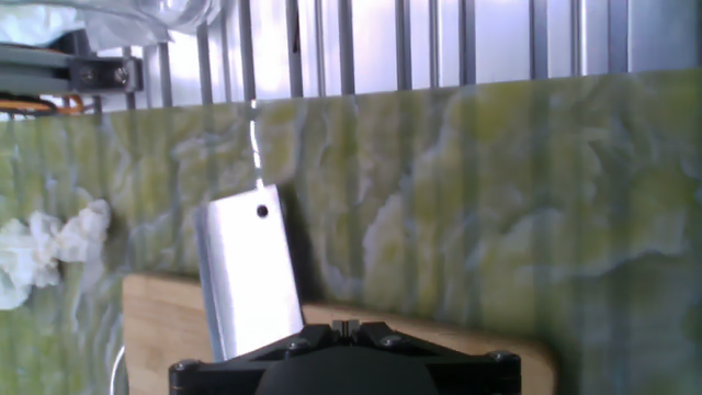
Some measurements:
### what depth is point (684, 303) at
Report lengths in cm.
26.1

### Depth reading at point (394, 295)? Report lengths in cm.
33.1

### what is distance of point (467, 336) to the camera
Report lengths in cm.
29.6

### whats closer to the camera point (178, 96) or point (31, 297)
point (178, 96)

### camera to point (244, 309) distance pls
Report lengths in cm.
36.1

